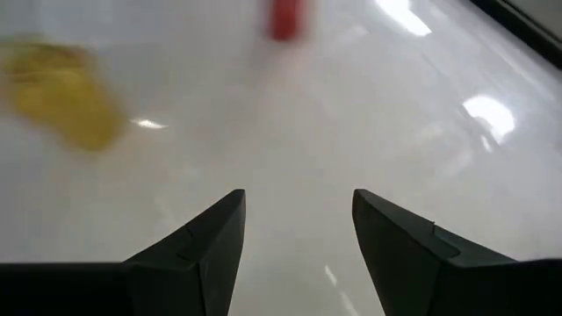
What distance is the spot @ (284, 19) from the camera at?
It's about 12.6 inches away.
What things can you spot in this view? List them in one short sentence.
I can see a blurry yellow object, a blurry red object, a shiny white surface, a dark edge in the corner and black gripper fingers.
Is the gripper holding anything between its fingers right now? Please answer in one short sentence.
No, there is nothing between the gripper's fingers.
What's the z-distance of point (512, 32) from the camera?
The camera is 14.3 inches from point (512, 32).
Based on this photo, what's the distance between point (244, 83) and the spot @ (284, 19)?
Looks like 3.4 inches.
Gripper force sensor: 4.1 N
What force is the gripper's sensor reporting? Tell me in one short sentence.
The gripper force sensor reads 4.1 N.
depth of point (244, 83)
Looks like 12.9 inches.
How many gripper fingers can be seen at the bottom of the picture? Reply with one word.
Two
